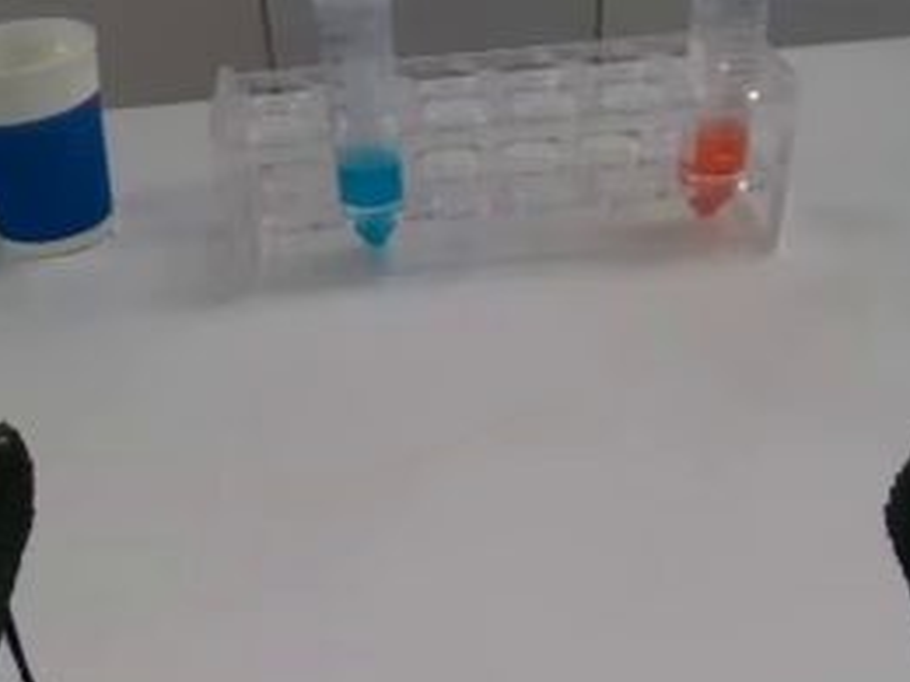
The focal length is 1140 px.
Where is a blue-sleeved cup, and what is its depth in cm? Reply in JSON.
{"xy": [12, 75], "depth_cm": 48.0}
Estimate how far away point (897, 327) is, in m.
0.436
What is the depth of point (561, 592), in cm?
34.5
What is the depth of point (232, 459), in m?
0.410
